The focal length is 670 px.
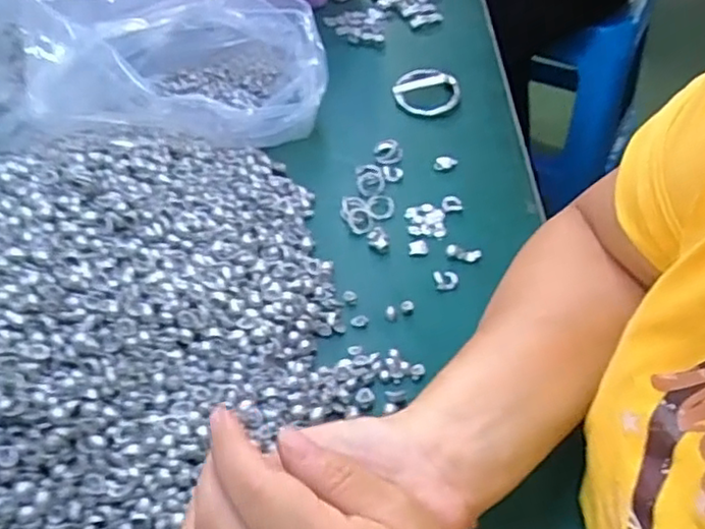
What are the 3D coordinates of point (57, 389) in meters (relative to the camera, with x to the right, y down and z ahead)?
(-0.174, 0.074, 0.397)

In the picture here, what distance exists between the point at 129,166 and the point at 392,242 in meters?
0.205

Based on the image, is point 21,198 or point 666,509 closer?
point 666,509

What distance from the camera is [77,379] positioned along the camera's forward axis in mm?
403

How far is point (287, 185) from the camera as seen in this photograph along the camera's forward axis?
54.4cm

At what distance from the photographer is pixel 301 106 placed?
0.548m

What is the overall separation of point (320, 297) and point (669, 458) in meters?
0.258

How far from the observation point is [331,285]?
0.482 m

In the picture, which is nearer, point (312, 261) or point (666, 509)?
point (666, 509)

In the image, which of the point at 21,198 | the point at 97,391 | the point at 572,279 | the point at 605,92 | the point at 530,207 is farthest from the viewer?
the point at 605,92

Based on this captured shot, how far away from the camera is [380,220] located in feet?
1.721

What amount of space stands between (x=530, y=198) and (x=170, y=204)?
0.902 feet

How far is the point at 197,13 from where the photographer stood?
0.569 m

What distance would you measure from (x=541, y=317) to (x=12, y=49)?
0.534 metres

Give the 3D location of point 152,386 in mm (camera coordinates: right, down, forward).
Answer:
(-125, 76, 419)

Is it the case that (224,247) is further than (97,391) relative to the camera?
Yes

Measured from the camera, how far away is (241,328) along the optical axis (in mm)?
440

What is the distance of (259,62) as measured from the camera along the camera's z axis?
641 millimetres

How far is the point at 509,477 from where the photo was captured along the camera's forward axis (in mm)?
307

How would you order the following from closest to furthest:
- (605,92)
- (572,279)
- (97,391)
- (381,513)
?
(381,513) < (572,279) < (97,391) < (605,92)

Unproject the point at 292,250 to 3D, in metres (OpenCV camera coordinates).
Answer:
(-0.044, -0.010, 0.499)

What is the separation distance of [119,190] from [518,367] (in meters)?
0.310

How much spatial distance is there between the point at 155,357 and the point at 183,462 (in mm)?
71
